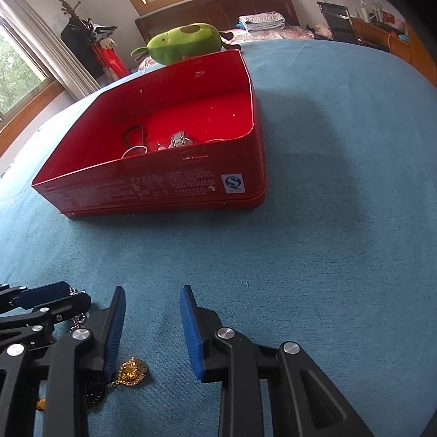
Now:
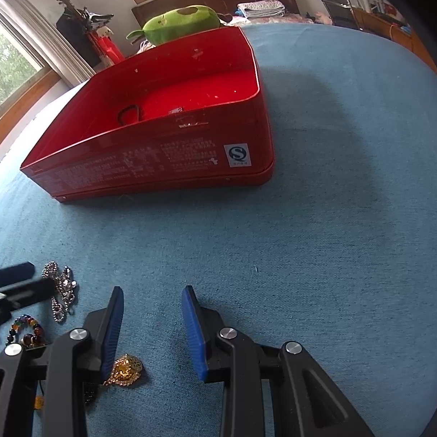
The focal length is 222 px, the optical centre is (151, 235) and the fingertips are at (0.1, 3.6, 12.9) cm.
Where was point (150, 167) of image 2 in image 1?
[155, 192]
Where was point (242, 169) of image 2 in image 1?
[237, 195]
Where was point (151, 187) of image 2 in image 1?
[157, 208]
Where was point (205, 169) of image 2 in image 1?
[204, 195]
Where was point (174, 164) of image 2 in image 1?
[177, 190]
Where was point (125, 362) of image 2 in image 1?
[132, 364]
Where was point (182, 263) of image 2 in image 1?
[183, 278]
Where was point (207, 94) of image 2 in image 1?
[208, 118]
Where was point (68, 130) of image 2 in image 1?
[76, 149]
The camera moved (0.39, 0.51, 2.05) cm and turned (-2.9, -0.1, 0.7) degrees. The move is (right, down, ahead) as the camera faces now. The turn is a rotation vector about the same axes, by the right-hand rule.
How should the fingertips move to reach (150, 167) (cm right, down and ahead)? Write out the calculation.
Same point in image 1: (155, 192)
Lens distortion: too large to triangulate
Depth by eye: about 16.0 cm
Right of the camera: about -0.1 cm
Down from the camera: about -5.1 cm
From the fingertips = (right, down, depth) - fingertips = (-0.1, -5.1, 16.0) - (0.1, 3.6, 12.9) = (-0.2, -8.7, 3.1) cm
Would the fingertips close on that exact spot? no
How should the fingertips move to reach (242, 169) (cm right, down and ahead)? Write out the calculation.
Same point in image 1: (237, 195)
Lens distortion: too large to triangulate
Depth by eye: about 13.4 cm
Right of the camera: about 6.1 cm
Down from the camera: about -4.4 cm
From the fingertips = (right, down, depth) - fingertips = (6.1, -4.4, 13.4) - (0.1, 3.6, 12.9) = (6.0, -8.0, 0.5) cm
Would the fingertips close on that exact spot? no
